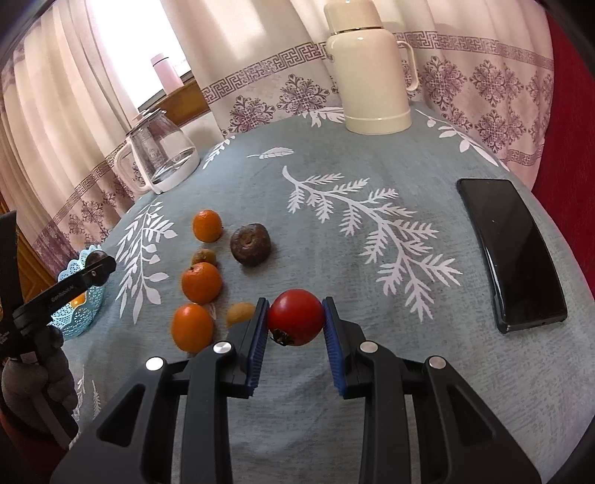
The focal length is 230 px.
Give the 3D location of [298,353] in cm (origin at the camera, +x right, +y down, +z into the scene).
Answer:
(0.2, 7.4, 14.4)

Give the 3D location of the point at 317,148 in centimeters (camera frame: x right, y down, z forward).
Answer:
(3.5, -15.3, 33.9)

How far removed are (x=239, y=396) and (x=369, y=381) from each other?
0.04 m

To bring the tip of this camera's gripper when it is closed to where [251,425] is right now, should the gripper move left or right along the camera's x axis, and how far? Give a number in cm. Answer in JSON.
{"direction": "left", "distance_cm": 3.0}

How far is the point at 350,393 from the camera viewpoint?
0.203 feet

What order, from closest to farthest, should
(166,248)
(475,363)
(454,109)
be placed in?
(475,363), (166,248), (454,109)

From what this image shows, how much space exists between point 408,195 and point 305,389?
199 millimetres

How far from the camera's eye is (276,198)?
0.915ft

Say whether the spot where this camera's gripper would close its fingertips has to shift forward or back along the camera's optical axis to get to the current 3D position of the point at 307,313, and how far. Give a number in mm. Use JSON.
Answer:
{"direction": "back", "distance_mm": 25}

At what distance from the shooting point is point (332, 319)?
0.10 metres

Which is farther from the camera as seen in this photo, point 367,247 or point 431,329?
point 367,247

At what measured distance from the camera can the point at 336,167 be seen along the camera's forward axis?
0.28 meters

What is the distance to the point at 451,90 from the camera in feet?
1.46

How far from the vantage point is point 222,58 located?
42.6 centimetres

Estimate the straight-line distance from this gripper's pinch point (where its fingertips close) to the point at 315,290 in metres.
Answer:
0.05

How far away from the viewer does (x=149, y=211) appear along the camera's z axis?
42.2 cm

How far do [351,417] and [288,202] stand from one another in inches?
8.86

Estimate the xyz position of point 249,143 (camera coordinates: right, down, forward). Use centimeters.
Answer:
(-10.3, -22.5, 46.5)

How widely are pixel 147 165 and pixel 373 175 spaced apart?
1.648ft

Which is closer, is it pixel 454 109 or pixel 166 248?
pixel 166 248

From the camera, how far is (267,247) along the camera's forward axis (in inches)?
8.35

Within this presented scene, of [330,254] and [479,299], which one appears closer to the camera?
[479,299]

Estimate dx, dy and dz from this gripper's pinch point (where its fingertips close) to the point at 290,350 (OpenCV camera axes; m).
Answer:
(-0.005, 0.037, 0.018)

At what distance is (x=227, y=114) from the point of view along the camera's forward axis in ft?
1.73

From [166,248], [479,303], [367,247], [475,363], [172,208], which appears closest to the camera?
[475,363]

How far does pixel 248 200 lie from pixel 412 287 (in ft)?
0.75

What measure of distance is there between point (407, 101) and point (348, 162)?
179mm
